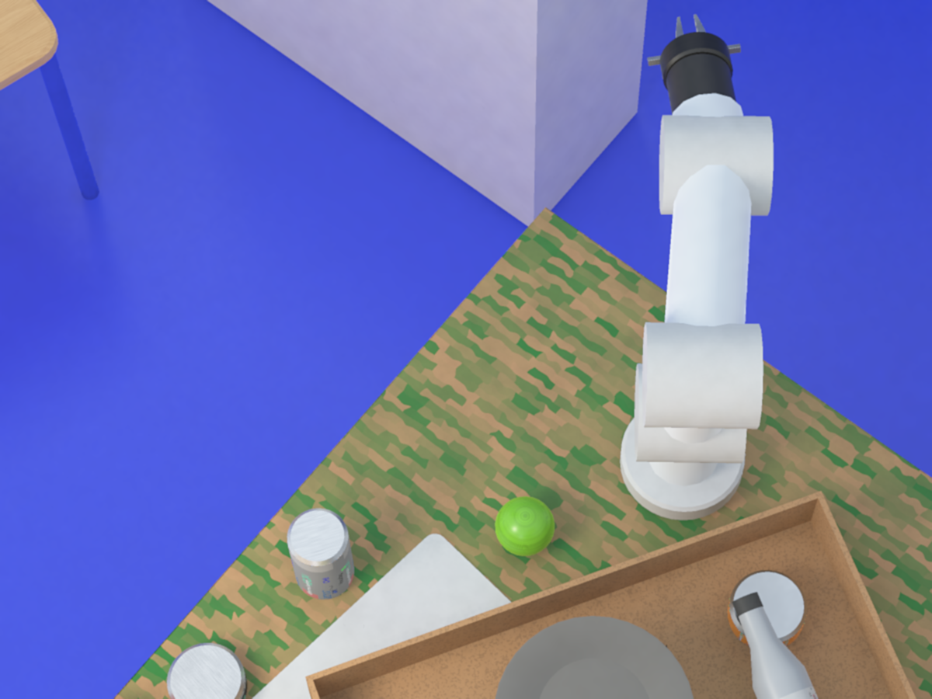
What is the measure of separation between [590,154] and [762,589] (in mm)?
1306

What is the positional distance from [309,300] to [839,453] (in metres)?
1.230

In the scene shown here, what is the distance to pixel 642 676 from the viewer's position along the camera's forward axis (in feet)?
8.912

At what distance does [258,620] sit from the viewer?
9.341ft

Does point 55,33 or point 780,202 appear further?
point 780,202

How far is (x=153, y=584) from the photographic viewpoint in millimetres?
3750

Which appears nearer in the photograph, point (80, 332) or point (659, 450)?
point (659, 450)

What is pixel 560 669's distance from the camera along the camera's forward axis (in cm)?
272.5

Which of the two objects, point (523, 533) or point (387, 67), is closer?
point (523, 533)

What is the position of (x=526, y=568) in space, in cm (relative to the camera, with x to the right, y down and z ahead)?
(6.7, 24.5, 286.7)

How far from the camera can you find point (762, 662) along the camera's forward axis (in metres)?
2.737

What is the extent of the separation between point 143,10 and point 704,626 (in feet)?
5.761

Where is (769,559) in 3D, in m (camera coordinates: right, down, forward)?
(0.339, 0.235, 2.861)

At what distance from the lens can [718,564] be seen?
2.859 meters

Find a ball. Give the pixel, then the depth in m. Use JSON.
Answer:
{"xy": [524, 526], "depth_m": 2.818}

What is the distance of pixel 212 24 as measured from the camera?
13.564 feet

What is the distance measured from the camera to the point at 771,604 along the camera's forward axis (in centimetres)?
280.3

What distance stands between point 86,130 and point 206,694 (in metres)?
1.508
